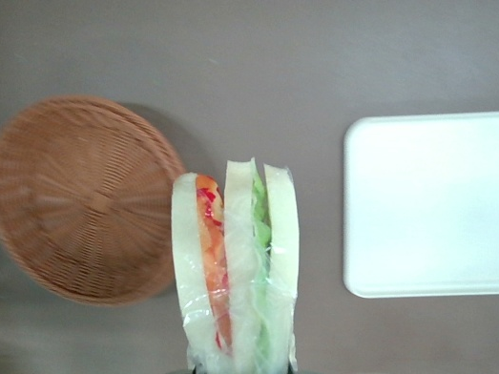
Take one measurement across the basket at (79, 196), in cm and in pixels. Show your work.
Physical size: about 28.9 cm
Edge pixels: (70, 298), (92, 97)
Size in the image = sqrt((92 - 70)^2 + (298 - 97)^2) = 202 px
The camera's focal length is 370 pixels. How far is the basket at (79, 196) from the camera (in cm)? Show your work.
Depth = focal length * physical size / size in the image = 370 * 28.9 / 202 = 52.9 cm
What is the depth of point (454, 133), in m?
0.500
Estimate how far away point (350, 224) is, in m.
0.543
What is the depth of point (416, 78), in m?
0.483
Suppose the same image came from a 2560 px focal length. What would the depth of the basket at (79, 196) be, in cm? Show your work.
Depth = focal length * physical size / size in the image = 2560 * 28.9 / 202 = 366.3 cm
